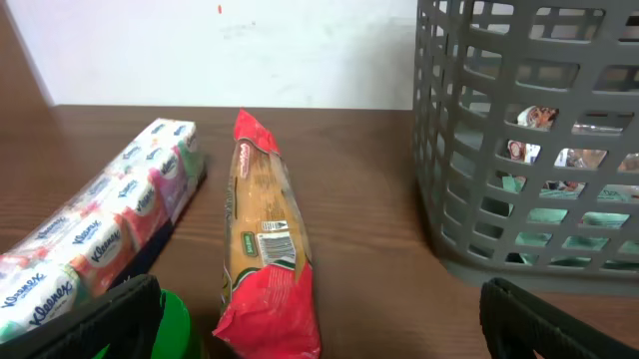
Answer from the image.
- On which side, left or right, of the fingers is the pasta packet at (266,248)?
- Left
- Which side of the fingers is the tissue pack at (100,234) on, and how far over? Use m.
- Left 0.165 m
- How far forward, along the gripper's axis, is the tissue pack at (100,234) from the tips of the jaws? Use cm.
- 12.6 cm
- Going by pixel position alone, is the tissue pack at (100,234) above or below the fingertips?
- Above
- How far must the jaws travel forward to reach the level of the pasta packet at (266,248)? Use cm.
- 13.1 cm
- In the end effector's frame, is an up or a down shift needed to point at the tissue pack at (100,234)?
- Down
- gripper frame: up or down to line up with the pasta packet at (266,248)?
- Down
